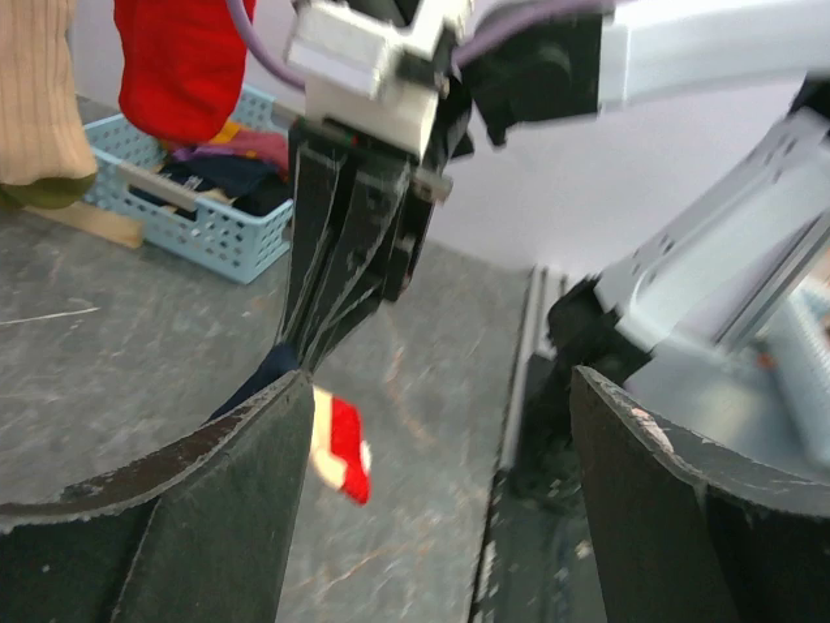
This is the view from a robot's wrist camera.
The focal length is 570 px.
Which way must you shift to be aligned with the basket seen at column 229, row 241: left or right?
Easy: left.
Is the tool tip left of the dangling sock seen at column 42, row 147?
no
